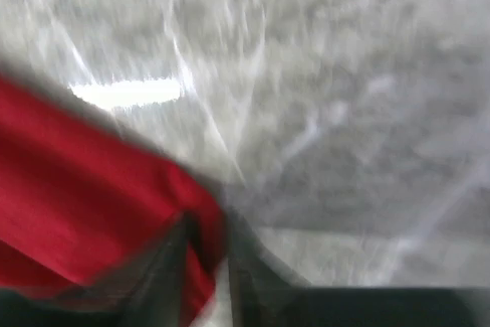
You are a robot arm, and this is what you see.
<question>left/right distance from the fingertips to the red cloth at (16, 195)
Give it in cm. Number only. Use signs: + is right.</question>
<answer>-7.5</answer>
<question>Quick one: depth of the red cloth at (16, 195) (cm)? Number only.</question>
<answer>15.5</answer>
